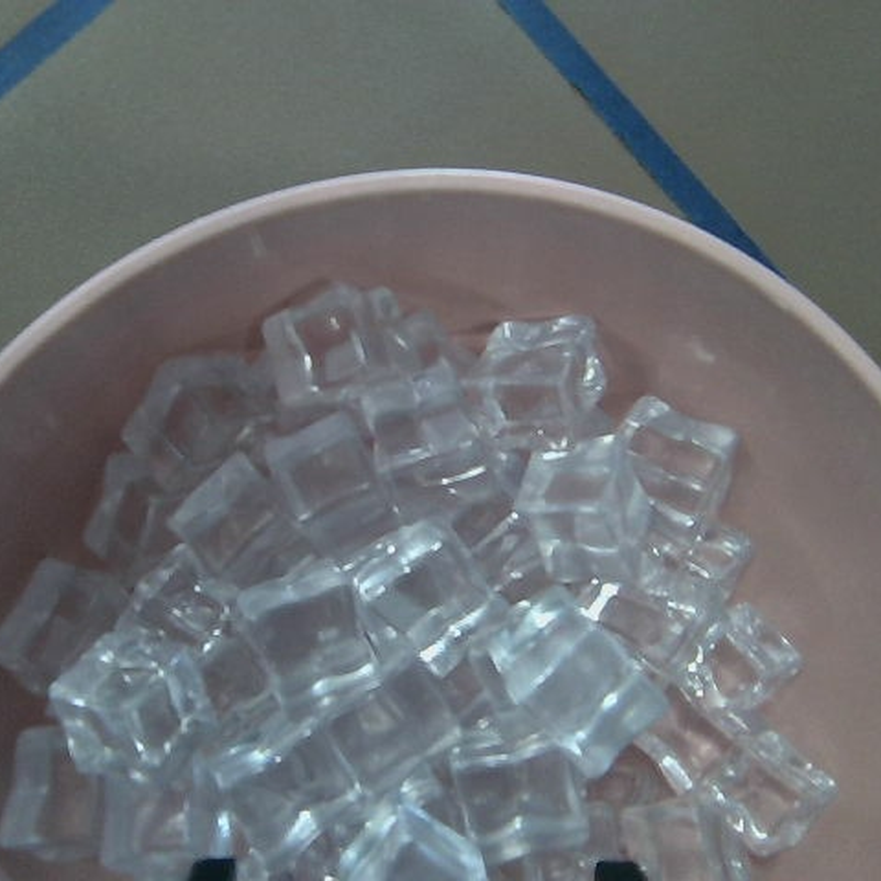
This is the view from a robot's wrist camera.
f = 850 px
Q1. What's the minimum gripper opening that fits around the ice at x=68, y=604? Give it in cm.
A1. 1.8 cm

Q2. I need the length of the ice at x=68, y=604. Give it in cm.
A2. 2.6 cm

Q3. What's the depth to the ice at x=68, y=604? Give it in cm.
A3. 18.5 cm

